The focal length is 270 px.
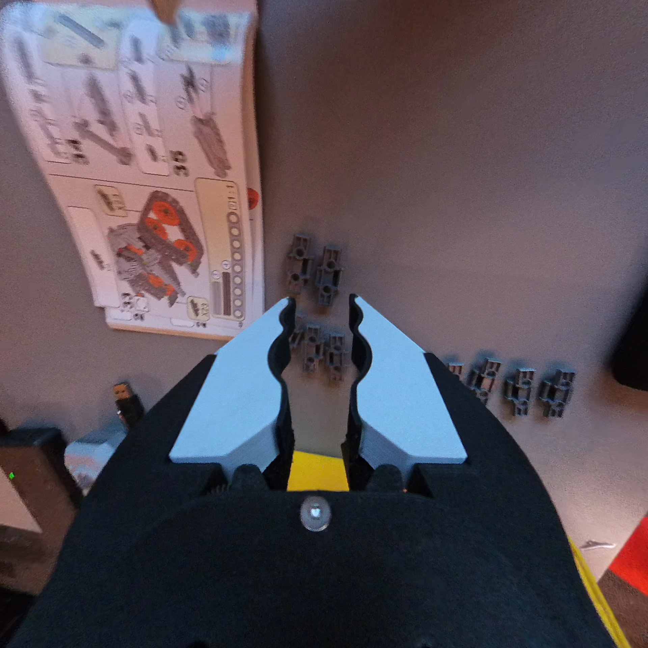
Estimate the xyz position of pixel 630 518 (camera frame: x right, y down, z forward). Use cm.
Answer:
(24.6, 15.6, 21.8)

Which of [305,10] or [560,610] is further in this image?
[305,10]

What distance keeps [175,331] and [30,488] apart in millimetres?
233

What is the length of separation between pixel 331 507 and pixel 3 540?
281.4 cm

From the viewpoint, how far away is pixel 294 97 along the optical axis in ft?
0.491

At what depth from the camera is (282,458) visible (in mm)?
214

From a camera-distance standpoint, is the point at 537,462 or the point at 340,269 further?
the point at 537,462

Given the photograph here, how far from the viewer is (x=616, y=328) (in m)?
0.172

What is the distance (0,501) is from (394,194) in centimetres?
52.2

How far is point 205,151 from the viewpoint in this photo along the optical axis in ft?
0.482

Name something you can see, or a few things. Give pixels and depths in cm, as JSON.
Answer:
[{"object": "booklet", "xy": [140, 175], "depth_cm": 15.7}]

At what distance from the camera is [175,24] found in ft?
0.431

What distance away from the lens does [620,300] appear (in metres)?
0.166

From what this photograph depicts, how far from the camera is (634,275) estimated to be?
0.160 metres

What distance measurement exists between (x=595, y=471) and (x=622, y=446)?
2.8 cm

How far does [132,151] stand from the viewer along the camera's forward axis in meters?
0.151

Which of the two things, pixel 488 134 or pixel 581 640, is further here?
pixel 488 134

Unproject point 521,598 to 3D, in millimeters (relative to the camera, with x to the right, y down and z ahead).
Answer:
(29, 41, 41)
